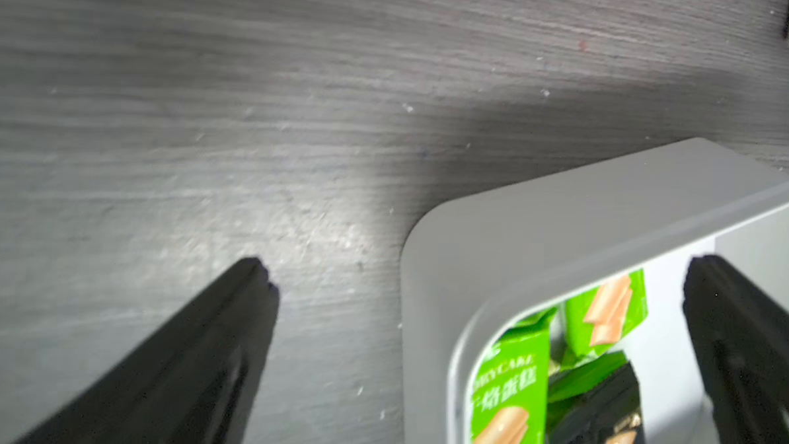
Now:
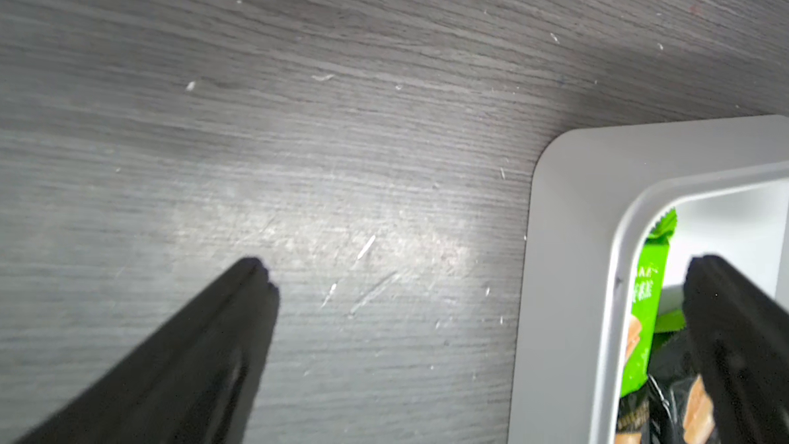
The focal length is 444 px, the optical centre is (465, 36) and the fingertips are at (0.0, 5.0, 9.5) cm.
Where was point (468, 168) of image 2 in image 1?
[317, 268]
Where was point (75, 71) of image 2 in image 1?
out of view
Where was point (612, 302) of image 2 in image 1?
[454, 432]
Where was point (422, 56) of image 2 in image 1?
[234, 160]
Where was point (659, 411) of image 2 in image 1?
out of view
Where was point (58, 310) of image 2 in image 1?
out of view
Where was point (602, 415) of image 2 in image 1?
out of view
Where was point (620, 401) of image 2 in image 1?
out of view
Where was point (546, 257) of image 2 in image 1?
[414, 357]
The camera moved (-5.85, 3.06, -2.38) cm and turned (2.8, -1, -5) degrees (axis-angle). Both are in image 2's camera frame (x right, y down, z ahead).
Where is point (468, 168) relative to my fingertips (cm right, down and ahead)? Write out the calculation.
Match in image 1: (317, 268)
Lens distortion: small
Corrected for the turn = (317, 268) rotated by (-2.8, 1, 5) degrees = (301, 281)
Parallax in x = 301 − 468 = -167 px
Pixels from centre = 301 − 465 = -164 px
Depth = (focal length × move right − pixels from centre × move ahead) ÷ parallax = (444 × (-5.85) − (-164) × (-2.38)) ÷ (-167) = (-2597.4 − 390.32) ÷ (-167) = -2987.72 ÷ (-167) = 17.9 cm
Right of the camera ≈ 0.1 cm
Down from the camera ≈ 5.0 cm
Offset = (right, down, depth) − fingertips = (0.1, 5.0, 17.9) − (0.0, 5.0, 9.5) = (0.1, 0.0, 8.4) cm
Would closing now pinch that exact spot? no
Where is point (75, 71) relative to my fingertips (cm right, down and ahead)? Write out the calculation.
Match in image 1: out of view, so can't triangulate
Depth by eye ≈ 12.3 cm
Right of the camera = (x − centre x) × depth ÷ focal length = (75 − 465) × 12.3 ÷ 444 = -10.8 cm
Down from the camera = (y − centre y) × depth ÷ focal length = (71 − 36) × 12.3 ÷ 444 = 1.0 cm
Offset = (right, down, depth) − fingertips = (-10.8, 1.0, 12.3) − (0.0, 5.0, 9.5) = (-10.8, -4.0, 2.8) cm
Would closing now pinch that exact spot? no
